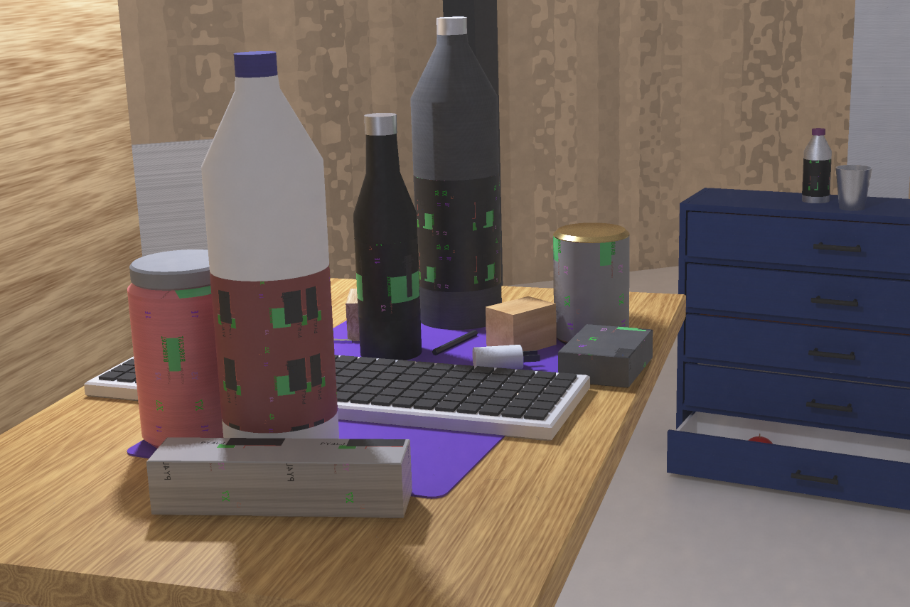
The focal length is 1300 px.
**Compute the depth of the charger at (503, 357) in camera coordinates. Use m. Digits only.**
1.191

**Please determine whether the bottle at (269, 264) is closer to the camera than point (360, 114). (Y/N)**
Y

**What's the camera depth reading for the jar at (174, 346)? Use m. Digits only.**
0.999

**What distance separates point (633, 318) from the camera? Use m. Digits only.**
1.360

**whether point (323, 377) is farther from the viewer than point (367, 121)
(Y/N)**
N

**Is point (547, 568) more in the foreground than point (363, 373)? (Y/N)**
Y

**Roughly how far is point (363, 373) from the charger at (503, 357) in the actual scene? Use m. Digits only.**
0.131

